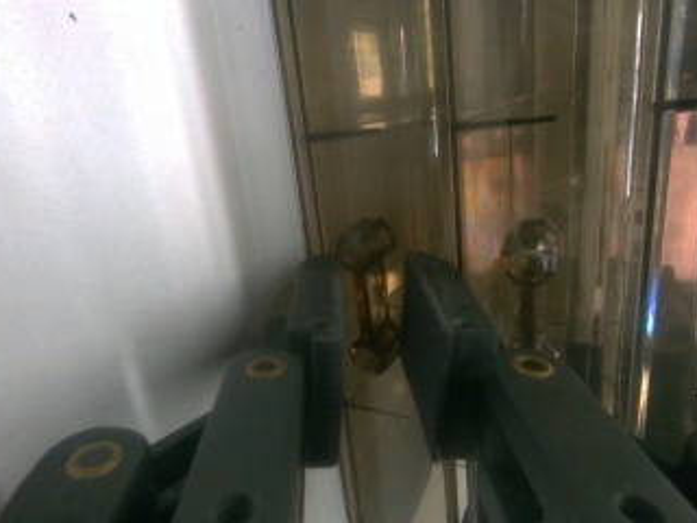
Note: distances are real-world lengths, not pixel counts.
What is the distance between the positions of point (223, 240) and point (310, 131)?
0.027 m

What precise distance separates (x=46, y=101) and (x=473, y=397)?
7.3cm

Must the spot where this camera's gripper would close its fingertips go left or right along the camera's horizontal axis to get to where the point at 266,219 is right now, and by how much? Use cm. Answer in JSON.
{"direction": "left", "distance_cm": 2.3}

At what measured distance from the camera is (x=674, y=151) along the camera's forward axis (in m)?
0.079

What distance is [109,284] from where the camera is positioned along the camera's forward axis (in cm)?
7.1

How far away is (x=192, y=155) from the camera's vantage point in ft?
0.276

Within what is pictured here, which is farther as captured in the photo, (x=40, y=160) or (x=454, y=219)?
(x=454, y=219)

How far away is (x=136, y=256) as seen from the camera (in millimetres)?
75

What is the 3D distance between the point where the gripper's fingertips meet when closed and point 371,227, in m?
0.024

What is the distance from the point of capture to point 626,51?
79 millimetres

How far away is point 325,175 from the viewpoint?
3.71 inches

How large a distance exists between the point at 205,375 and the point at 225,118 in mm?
50

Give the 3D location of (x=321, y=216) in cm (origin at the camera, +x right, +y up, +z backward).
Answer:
(-0.6, 0.9, -9.7)

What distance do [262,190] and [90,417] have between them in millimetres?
55

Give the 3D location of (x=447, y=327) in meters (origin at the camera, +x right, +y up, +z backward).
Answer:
(0.014, -0.010, -0.070)

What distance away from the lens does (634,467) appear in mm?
51

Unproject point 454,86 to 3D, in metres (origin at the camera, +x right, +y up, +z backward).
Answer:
(0.018, 0.030, -0.081)

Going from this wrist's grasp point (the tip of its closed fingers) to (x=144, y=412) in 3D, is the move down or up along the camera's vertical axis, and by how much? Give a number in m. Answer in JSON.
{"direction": "down", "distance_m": 0.019}

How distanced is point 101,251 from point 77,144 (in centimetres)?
1.6

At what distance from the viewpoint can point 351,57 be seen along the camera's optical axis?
0.281 feet

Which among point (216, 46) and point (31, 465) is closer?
point (31, 465)

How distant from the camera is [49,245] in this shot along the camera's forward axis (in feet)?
0.205

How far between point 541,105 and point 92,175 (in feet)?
0.253

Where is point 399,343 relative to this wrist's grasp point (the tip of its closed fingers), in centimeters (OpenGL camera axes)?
(0.5, -0.9, 2.0)
